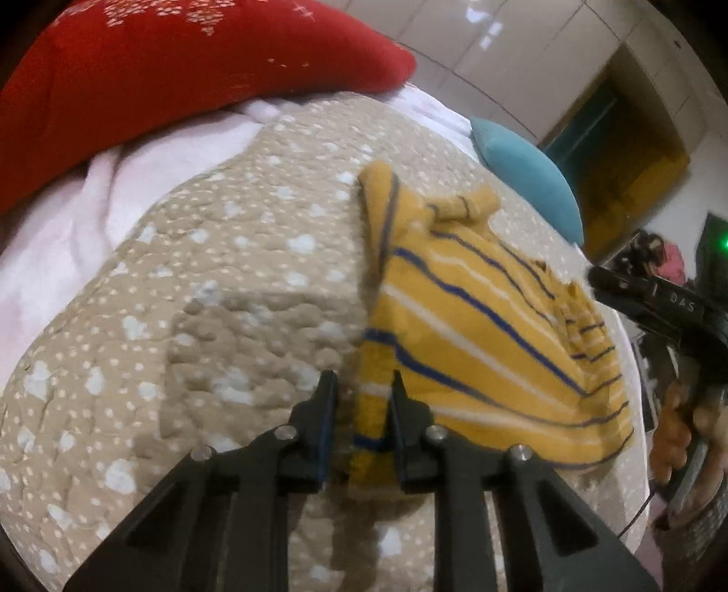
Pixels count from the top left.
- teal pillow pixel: (528, 173)
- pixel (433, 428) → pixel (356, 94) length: 51.8 centimeters
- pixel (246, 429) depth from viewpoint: 9.8 centimeters
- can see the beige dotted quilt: true
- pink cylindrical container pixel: no pink cylindrical container visible
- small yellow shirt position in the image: (477, 328)
